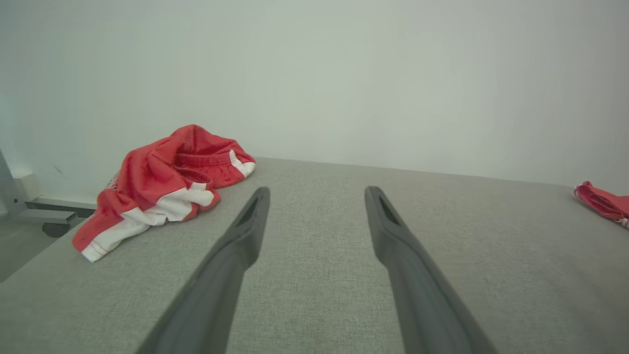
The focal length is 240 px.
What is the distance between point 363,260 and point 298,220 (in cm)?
9.4

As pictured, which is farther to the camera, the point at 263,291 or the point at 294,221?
the point at 294,221

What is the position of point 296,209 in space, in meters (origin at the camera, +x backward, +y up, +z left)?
(-0.330, -0.054, 0.023)

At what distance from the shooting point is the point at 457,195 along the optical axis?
0.413 m

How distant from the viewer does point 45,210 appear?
28.97 inches

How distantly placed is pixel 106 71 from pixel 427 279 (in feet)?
2.824

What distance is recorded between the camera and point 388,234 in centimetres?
7.8

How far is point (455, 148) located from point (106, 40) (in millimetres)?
977

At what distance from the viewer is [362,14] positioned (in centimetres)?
56.9

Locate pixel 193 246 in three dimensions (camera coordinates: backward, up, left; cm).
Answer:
(-26.1, -8.4, 13.0)

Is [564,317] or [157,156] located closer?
[564,317]

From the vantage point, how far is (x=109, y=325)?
0.187 metres

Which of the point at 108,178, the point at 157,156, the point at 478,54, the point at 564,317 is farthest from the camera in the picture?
the point at 108,178

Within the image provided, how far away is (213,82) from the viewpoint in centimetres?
63.2

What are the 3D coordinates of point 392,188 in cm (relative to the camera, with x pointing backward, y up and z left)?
(-41.2, -3.3, -13.5)

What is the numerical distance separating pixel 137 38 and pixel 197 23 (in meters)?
0.164

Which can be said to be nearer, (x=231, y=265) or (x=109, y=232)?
(x=231, y=265)

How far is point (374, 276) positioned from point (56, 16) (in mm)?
941

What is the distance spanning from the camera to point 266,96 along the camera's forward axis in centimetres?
64.2

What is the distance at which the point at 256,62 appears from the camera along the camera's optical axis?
2.009ft

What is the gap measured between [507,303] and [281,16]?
660mm

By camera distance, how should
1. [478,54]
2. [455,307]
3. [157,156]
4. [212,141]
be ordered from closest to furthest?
[455,307] → [157,156] → [212,141] → [478,54]

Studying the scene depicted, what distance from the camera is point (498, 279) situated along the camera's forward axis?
0.247m
